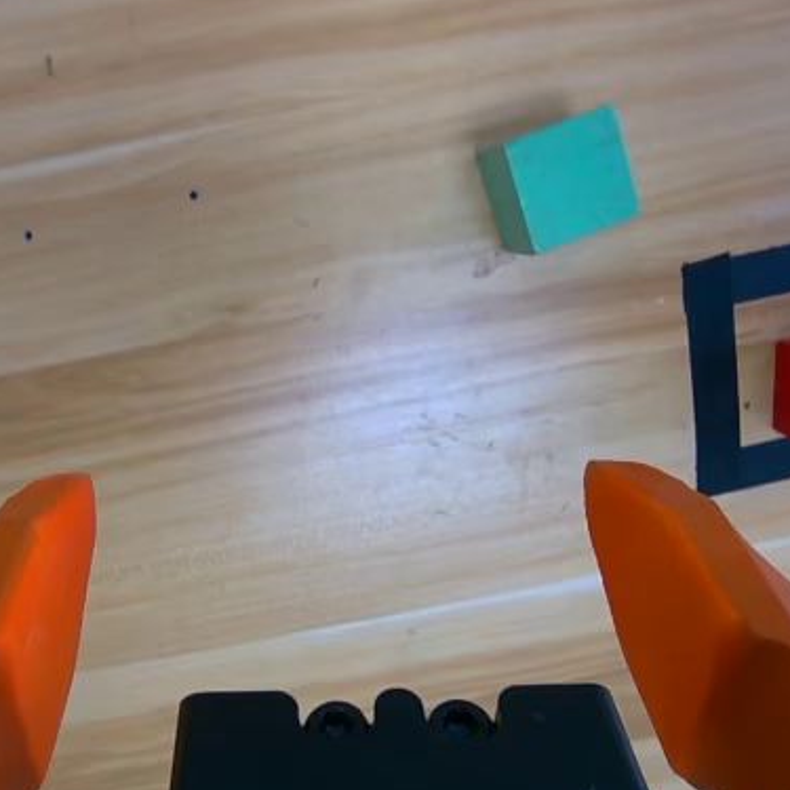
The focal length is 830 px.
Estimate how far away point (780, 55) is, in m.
0.316
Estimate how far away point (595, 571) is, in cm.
37.2
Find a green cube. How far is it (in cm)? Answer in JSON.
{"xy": [557, 182], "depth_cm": 28.8}
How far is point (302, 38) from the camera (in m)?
0.311
